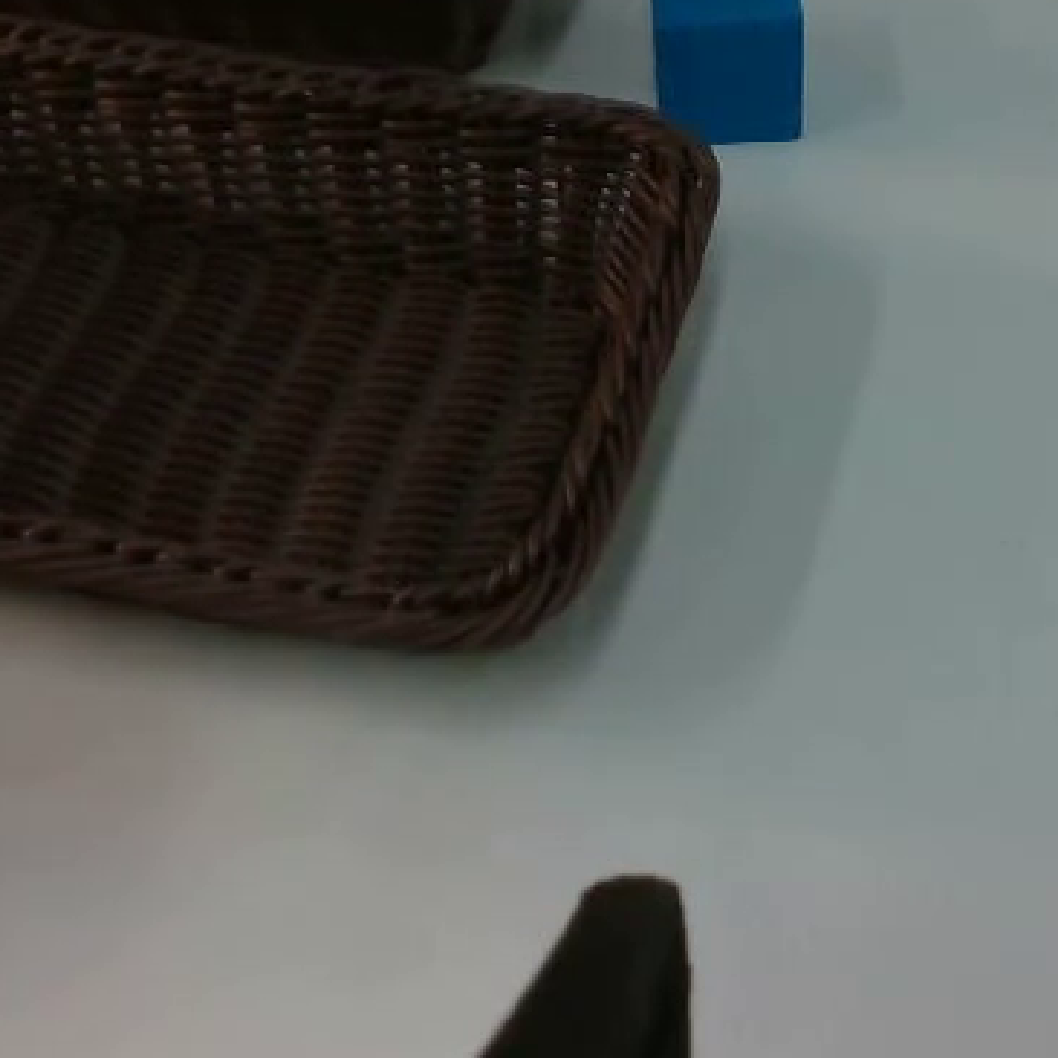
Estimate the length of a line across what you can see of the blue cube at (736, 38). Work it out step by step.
Actual size ≈ 4.8 cm
Opposite edges: (654, 44), (801, 35)
Apparent size = √((801 − 654)² + (44 − 35)²) = 147 px
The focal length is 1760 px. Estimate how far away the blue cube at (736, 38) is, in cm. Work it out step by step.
Distance from the camera = focal length × actual size ÷ apparent size = 1760 × 4.8 ÷ 147 = 57.5 cm
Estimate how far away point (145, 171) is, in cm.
54.9
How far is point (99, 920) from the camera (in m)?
0.42
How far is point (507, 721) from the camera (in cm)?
45.4
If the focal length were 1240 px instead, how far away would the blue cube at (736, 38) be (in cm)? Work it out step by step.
Distance from the camera = focal length × actual size ÷ apparent size = 1240 × 4.8 ÷ 147 = 40.5 cm
